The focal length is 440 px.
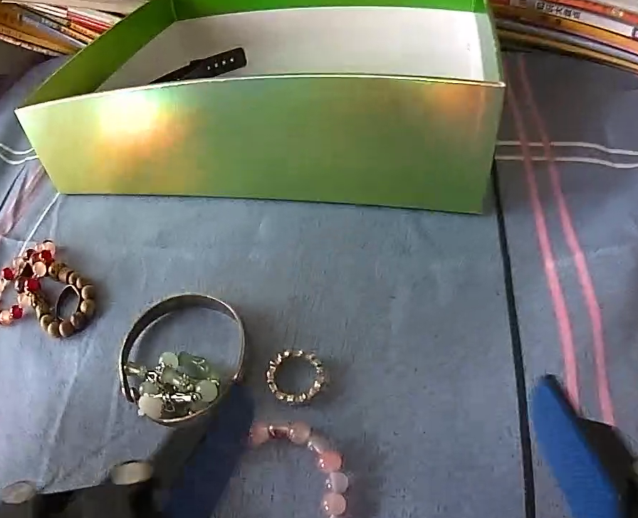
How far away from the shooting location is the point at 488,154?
174 mm

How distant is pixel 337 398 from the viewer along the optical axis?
0.156 metres

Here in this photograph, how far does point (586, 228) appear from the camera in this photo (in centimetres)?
18.6

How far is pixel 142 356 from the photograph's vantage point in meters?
0.179

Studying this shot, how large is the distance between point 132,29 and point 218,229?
216 mm

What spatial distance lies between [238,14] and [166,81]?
0.305 ft

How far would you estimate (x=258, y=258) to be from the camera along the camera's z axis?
0.674 ft

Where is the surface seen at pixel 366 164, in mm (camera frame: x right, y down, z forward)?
(21, -43, 195)

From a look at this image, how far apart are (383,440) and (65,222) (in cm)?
23.2

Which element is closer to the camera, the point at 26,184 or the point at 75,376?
the point at 75,376

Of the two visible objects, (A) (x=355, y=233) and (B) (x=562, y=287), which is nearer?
(B) (x=562, y=287)

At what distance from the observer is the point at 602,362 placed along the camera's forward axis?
0.143 metres

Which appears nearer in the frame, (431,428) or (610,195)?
(431,428)

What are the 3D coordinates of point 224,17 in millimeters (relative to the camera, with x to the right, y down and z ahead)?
(-92, -213, 343)

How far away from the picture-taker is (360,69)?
31.3 centimetres

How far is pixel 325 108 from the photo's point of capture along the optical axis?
0.175 m

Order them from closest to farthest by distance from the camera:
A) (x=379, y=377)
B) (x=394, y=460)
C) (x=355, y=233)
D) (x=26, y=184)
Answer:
1. (x=394, y=460)
2. (x=379, y=377)
3. (x=355, y=233)
4. (x=26, y=184)

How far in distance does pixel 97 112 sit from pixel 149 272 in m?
0.089

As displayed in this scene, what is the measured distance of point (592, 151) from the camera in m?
0.223

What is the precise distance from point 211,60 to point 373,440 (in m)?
0.306

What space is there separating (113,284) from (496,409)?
0.187 metres

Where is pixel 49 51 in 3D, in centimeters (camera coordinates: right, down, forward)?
(-38.3, -27.8, 46.9)

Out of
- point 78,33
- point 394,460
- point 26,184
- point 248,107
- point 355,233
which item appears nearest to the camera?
point 394,460
